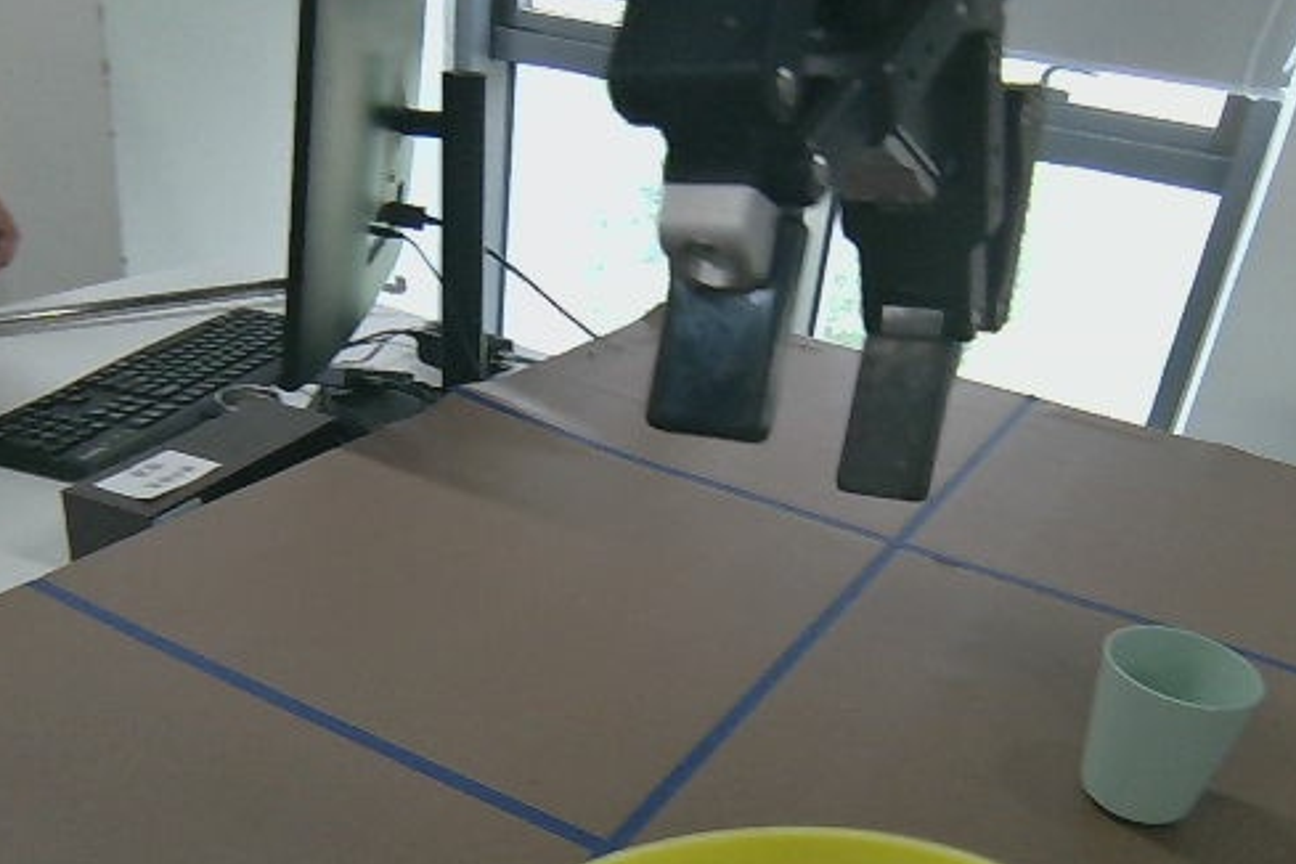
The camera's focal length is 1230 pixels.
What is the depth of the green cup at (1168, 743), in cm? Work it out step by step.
Actual size ≈ 10.2 cm
Endpoints: (1153, 822), (1191, 632)
Size in the image = √((1191 - 1153)² + (822 - 632)²) = 194 px
Distance from the camera = focal length × actual size / size in the image = 1230 × 10.2 / 194 = 64.7 cm
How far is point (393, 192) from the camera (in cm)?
107.2
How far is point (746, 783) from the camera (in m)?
0.627
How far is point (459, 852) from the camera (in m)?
0.560
